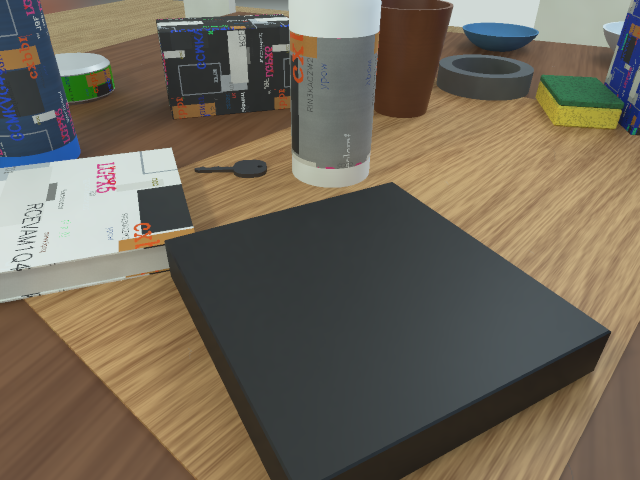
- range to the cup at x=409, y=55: 44.8 cm
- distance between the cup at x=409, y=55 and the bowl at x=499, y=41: 33.2 cm
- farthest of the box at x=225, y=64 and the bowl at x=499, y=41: the bowl
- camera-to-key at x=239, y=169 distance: 37.9 cm
